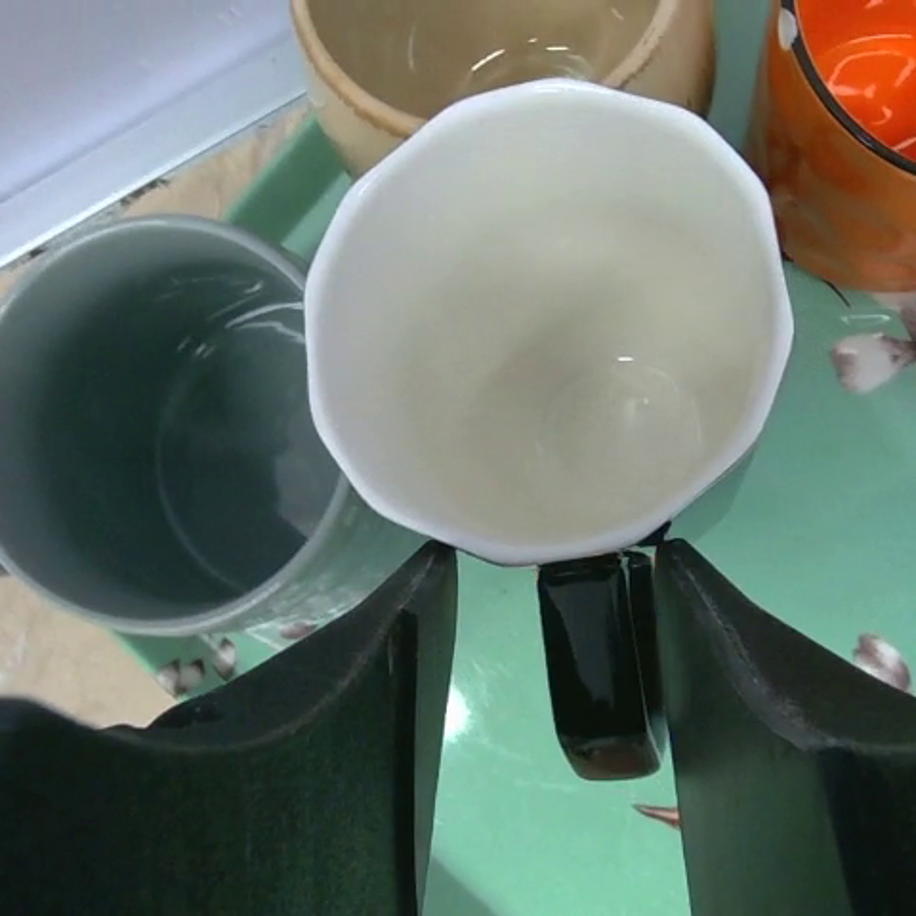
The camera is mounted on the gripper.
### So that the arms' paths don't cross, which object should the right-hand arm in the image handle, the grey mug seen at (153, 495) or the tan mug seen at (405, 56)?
the tan mug

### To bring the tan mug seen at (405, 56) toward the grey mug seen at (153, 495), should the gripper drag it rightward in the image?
no

